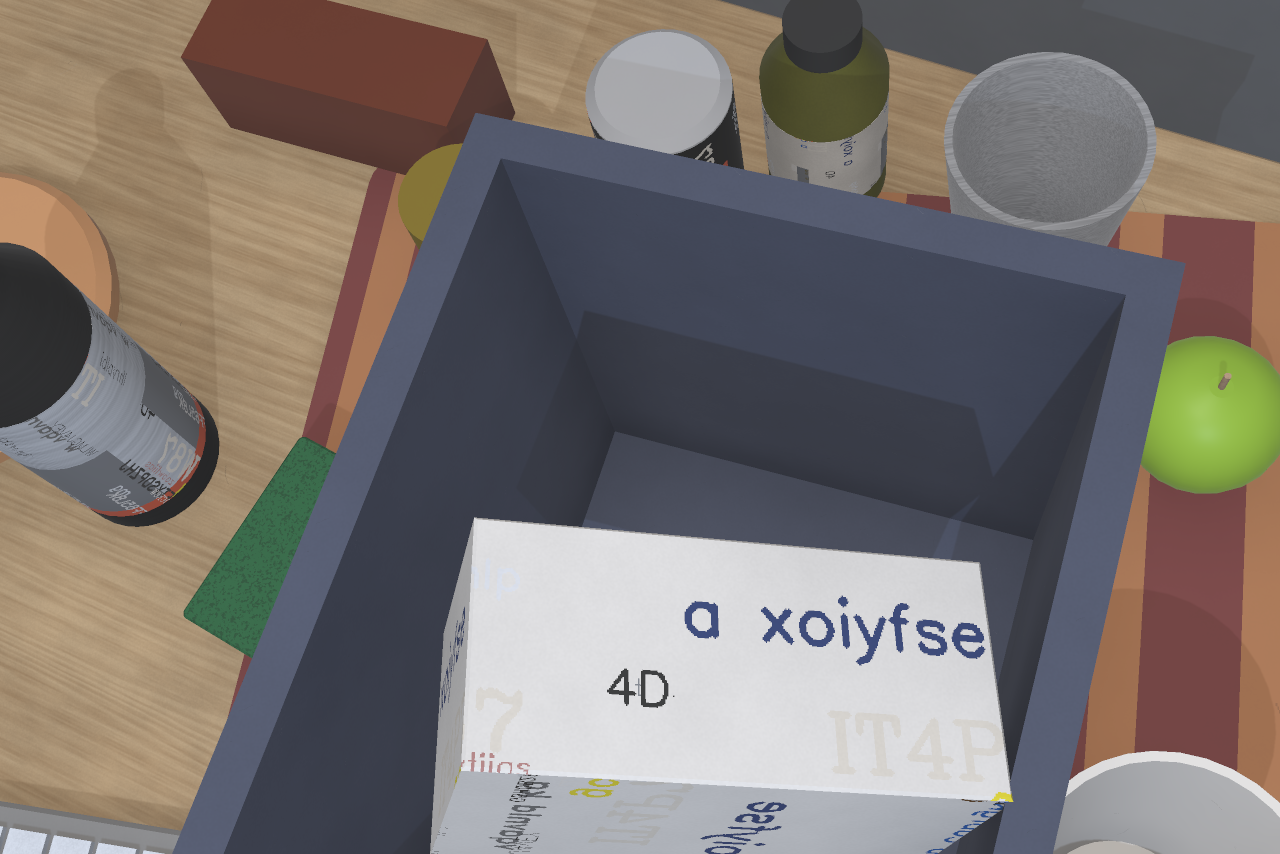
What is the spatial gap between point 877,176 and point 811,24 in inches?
3.77

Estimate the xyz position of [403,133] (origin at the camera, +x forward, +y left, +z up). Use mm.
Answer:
(646, 103, 128)

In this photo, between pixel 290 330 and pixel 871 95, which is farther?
pixel 290 330

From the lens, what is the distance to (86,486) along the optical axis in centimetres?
59.3

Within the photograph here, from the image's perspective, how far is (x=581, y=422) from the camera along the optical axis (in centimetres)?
57.1

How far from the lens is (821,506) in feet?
1.966

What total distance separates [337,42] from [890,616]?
0.409 metres

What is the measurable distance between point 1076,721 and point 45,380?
36.7 cm

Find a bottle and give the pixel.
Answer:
(826,98)

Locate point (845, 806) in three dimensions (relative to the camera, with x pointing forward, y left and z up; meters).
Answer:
(0.343, -0.047, -0.088)

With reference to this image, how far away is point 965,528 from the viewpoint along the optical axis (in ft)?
1.929

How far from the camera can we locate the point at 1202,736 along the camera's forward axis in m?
0.550

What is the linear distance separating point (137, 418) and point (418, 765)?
0.632ft

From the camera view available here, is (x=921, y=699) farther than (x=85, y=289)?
No

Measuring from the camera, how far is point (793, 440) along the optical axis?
564 mm

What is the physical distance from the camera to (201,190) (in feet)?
2.301

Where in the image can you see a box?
(711, 698)

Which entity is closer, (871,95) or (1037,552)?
(1037,552)

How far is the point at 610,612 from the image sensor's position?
0.343 m
